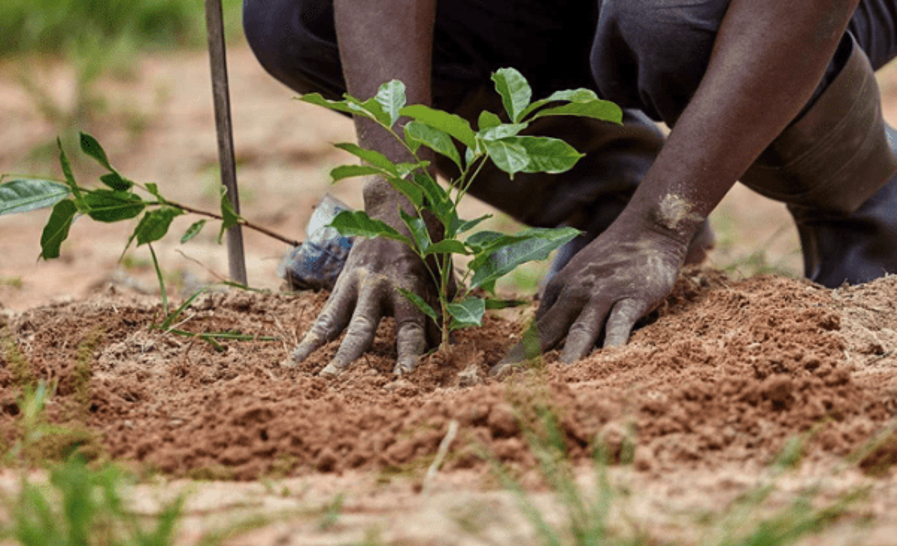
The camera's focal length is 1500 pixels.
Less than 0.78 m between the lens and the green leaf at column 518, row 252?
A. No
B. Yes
A

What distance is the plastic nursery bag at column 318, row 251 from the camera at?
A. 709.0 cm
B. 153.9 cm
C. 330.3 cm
B

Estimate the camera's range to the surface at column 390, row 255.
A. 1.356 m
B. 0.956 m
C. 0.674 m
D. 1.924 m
A

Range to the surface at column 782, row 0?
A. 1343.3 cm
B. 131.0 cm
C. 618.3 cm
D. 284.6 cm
B

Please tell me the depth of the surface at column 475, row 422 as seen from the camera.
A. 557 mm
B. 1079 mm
B

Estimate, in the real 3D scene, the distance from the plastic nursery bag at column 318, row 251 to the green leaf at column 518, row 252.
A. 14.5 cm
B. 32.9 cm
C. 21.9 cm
B

